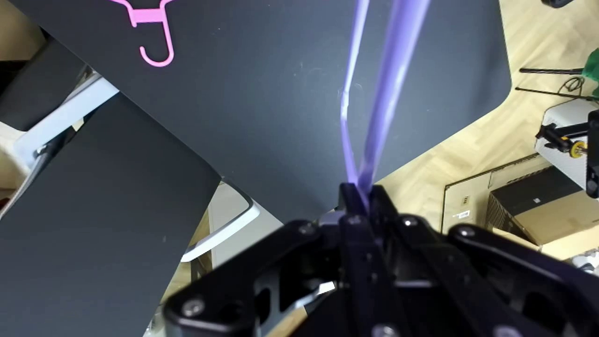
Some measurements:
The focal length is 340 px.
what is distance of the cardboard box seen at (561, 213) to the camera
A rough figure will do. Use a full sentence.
The z-distance from the camera to the cardboard box seen at (561, 213) is 2180 millimeters.

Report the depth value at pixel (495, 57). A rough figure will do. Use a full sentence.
By my estimate, pixel (495, 57) is 790 millimeters from the camera.

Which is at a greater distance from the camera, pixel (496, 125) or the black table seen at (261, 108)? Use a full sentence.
Given pixel (496, 125) and the black table seen at (261, 108), the farther one from the lens is pixel (496, 125).

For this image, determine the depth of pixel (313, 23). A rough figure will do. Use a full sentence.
Relative to the camera, pixel (313, 23) sits at a depth of 633 millimeters.

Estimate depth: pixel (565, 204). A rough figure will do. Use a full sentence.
From the lens, pixel (565, 204) is about 2206 millimeters away.

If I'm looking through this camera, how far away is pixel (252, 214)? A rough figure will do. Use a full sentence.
The distance between the camera and pixel (252, 214) comes out to 1055 millimeters.

